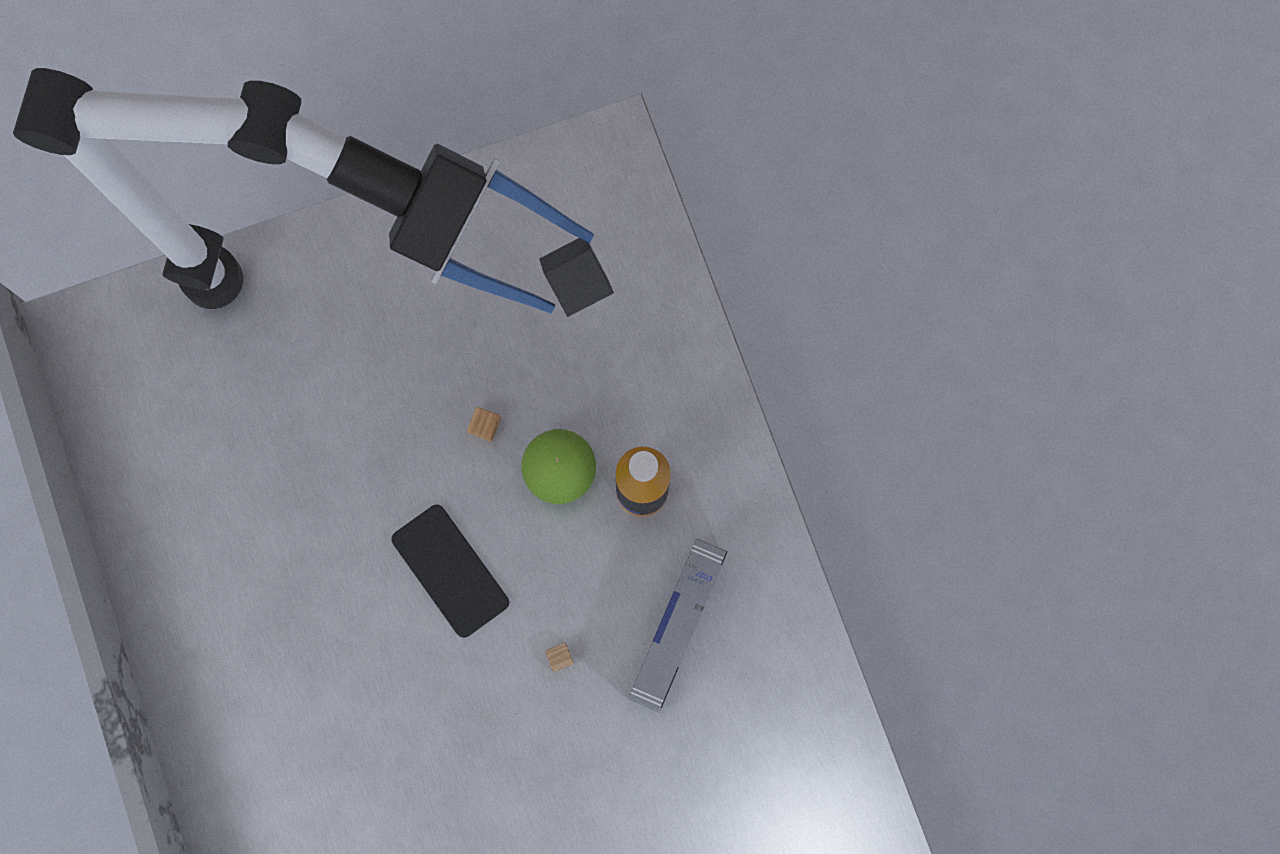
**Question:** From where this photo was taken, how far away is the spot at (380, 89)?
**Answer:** 10 feet

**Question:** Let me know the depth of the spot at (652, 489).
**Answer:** 6 feet

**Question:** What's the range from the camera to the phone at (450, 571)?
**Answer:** 6 feet

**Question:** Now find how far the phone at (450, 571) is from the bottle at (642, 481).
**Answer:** 1 foot

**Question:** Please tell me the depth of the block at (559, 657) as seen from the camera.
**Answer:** 6 feet

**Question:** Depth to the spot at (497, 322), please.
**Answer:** 7 feet

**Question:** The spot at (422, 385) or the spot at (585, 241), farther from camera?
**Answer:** the spot at (422, 385)

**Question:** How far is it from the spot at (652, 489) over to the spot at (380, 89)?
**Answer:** 4 feet

